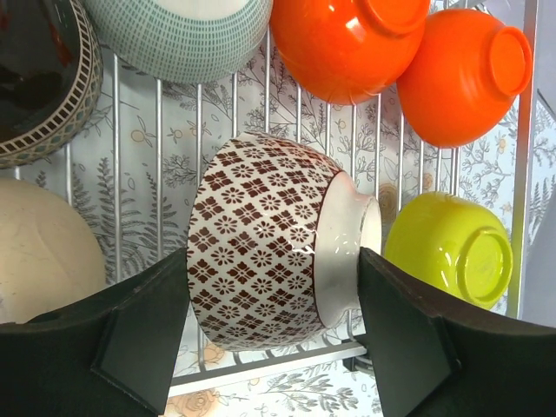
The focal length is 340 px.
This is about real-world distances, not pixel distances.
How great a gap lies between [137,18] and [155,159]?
3.86 inches

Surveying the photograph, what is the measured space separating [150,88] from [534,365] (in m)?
0.25

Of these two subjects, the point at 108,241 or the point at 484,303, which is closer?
the point at 108,241

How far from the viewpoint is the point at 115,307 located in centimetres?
8.2

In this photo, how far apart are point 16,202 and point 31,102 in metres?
0.04

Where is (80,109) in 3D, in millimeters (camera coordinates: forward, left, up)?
(164, 96, 50)

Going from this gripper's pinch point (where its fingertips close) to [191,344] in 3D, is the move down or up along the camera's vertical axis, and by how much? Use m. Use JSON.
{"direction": "down", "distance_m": 0.082}

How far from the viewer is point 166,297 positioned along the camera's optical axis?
11.1 cm

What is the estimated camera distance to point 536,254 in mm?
465

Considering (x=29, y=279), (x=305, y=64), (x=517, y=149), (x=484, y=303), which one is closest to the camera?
(x=29, y=279)

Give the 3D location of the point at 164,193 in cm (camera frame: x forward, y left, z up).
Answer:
(24.6, 8.2, 1.4)

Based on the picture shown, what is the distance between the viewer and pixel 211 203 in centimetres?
13.6

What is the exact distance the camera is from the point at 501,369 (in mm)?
53

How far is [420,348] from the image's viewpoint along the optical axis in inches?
3.21

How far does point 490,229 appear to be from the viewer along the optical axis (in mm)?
252

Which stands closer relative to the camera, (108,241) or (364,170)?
(108,241)

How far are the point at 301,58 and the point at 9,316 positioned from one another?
0.650ft

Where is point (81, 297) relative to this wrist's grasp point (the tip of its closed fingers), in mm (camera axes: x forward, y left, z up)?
(4, 88, -19)

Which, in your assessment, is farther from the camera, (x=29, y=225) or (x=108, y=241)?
(x=108, y=241)

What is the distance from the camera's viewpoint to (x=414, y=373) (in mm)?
85

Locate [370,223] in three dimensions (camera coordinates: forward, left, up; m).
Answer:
(0.162, -0.044, -0.005)

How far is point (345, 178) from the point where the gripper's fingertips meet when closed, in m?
0.05

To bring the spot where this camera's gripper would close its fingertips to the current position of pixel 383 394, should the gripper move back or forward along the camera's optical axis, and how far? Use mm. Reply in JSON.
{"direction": "back", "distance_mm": 38}

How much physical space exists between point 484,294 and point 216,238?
0.23 m

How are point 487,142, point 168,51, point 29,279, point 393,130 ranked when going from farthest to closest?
point 487,142, point 393,130, point 168,51, point 29,279

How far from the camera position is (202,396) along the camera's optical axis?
26.8 cm
